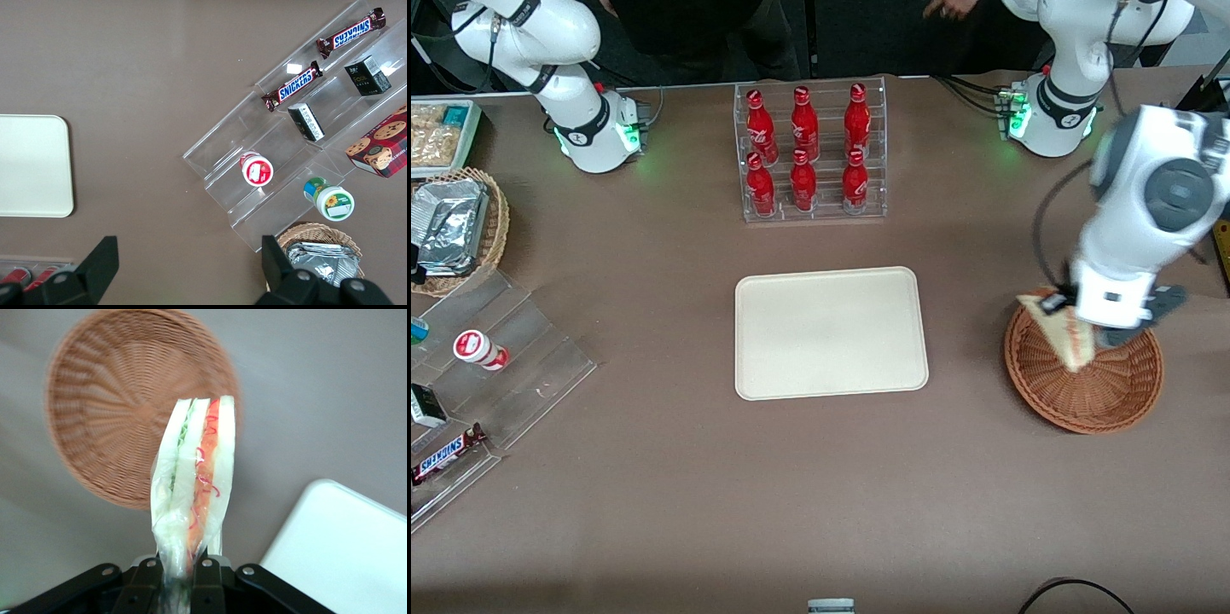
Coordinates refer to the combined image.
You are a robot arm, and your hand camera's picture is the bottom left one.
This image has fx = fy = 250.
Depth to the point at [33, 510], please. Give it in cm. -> It's about 46.8 cm away.
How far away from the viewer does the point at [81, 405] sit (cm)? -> 40.3 cm, roughly.
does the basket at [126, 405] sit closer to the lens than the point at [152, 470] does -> nope
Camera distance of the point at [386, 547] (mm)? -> Somewhere near 408 mm.
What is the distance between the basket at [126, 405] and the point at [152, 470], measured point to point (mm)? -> approx 276 mm
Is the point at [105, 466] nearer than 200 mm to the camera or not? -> nope
